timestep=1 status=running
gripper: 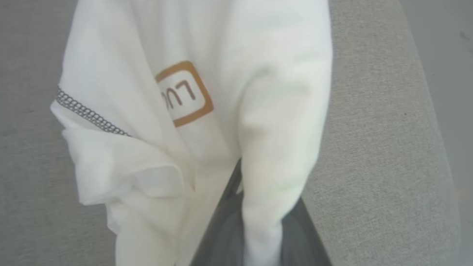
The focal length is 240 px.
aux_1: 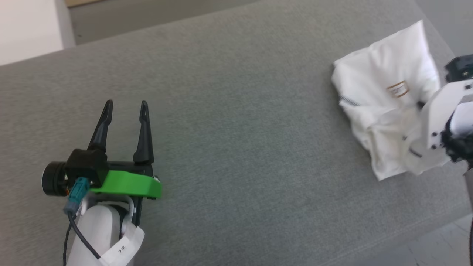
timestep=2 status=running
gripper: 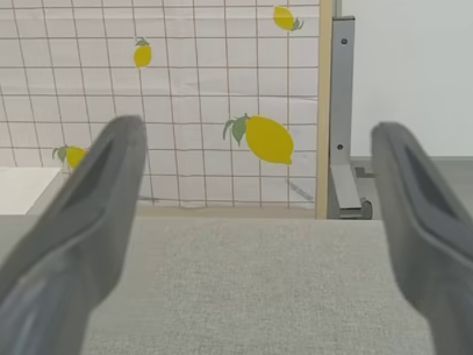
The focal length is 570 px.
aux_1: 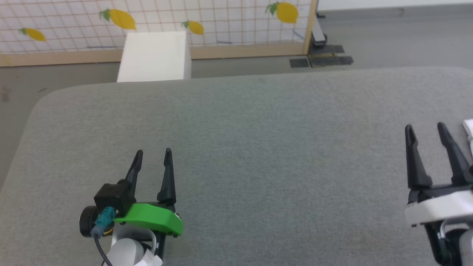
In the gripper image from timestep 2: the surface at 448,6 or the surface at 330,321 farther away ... the surface at 448,6
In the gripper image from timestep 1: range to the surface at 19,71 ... 6.5 inches
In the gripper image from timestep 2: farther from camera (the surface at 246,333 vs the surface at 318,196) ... the surface at 318,196
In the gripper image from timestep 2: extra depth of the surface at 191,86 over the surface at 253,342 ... 23.0 inches
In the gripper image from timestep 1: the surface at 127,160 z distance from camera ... 5.4 inches
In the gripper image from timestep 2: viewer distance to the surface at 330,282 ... 16.3 inches
